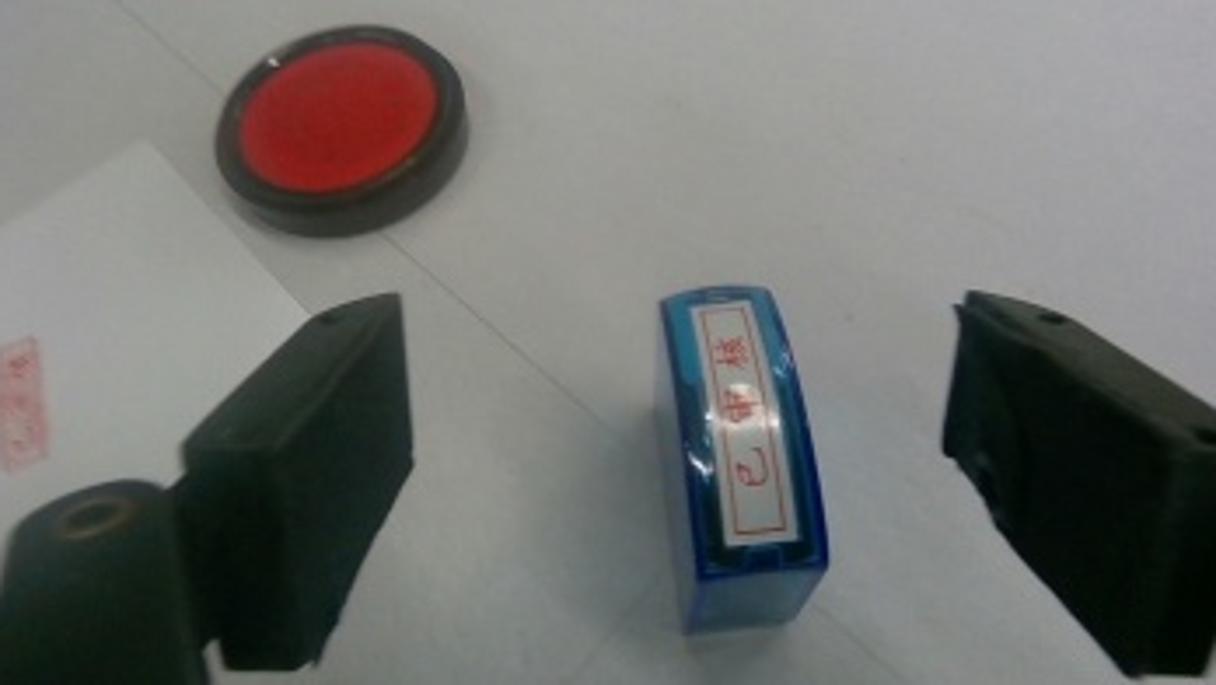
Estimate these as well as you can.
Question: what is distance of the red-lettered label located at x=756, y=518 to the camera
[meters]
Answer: Approx. 0.108 m.

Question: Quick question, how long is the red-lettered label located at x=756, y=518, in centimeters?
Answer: Approx. 3.6 cm.

